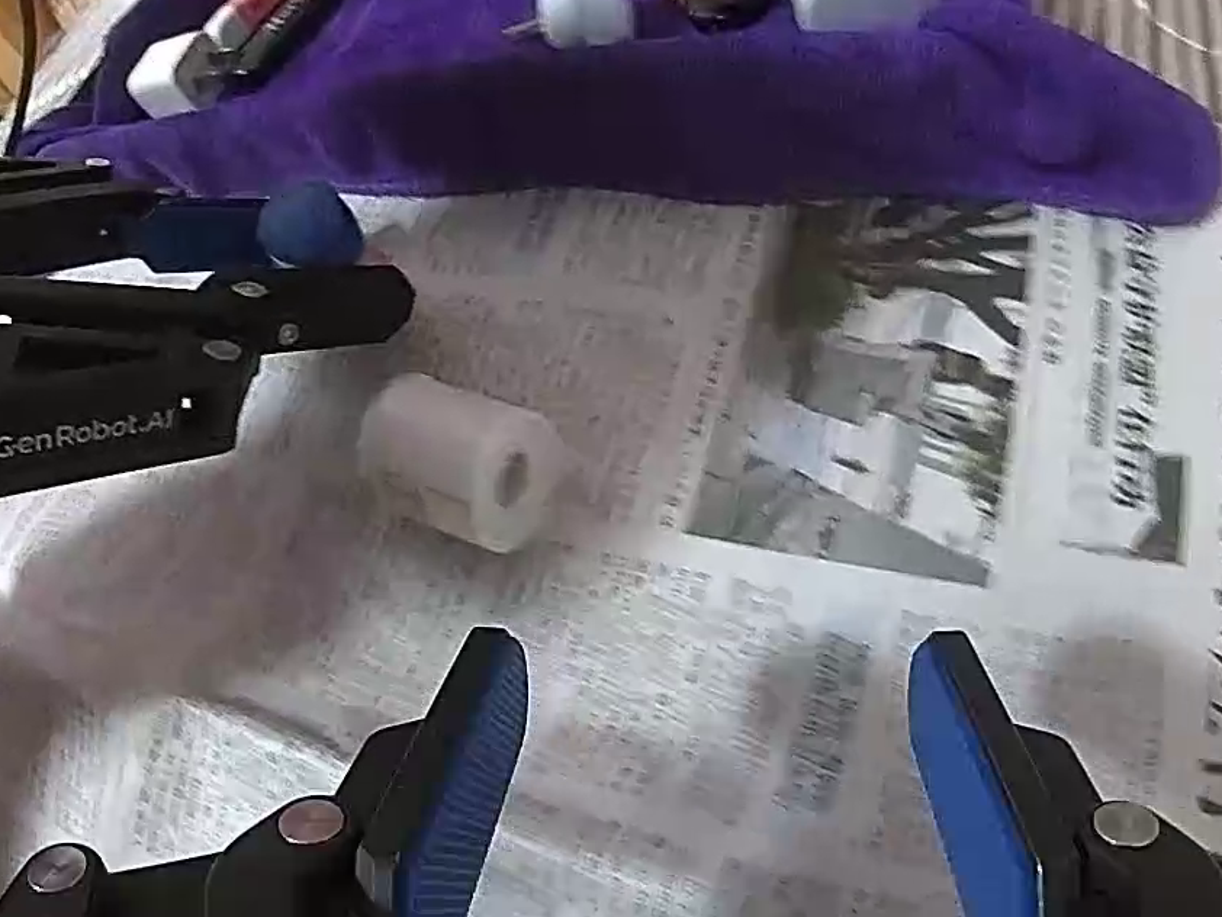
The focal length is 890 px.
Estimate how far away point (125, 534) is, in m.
0.205
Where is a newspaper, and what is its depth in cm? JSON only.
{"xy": [1134, 598], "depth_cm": 15.0}
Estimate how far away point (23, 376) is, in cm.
10.9
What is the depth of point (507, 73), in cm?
19.9
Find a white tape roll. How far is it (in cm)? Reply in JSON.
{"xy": [469, 475], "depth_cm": 15.9}
